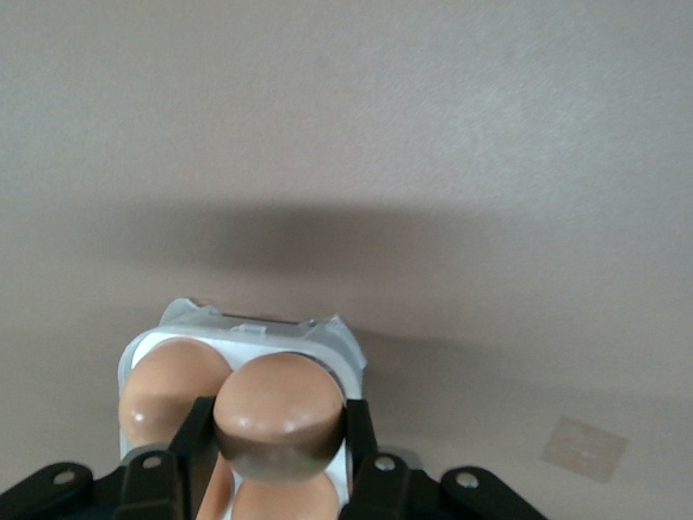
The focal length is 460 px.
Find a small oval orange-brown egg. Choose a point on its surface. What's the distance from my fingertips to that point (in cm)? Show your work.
Where the fingertips would meet: at (283, 425), depth: about 16.4 cm
Small oval orange-brown egg: at (183, 369), depth: about 17.2 cm
Forward = object depth - fingertip depth = 17.2 - 16.4 = 0.8 cm
Right of the fingertips: about -3.8 cm
Down from the fingertips: about -1.8 cm
Straight-line distance = sqrt(forward^2 + right^2 + down^2) = sqrt(0.8^2 + (-3.8)^2 + (-1.8)^2) = 4.3 cm
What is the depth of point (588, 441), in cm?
19.9
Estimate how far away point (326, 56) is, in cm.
19.1
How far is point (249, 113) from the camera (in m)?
0.200
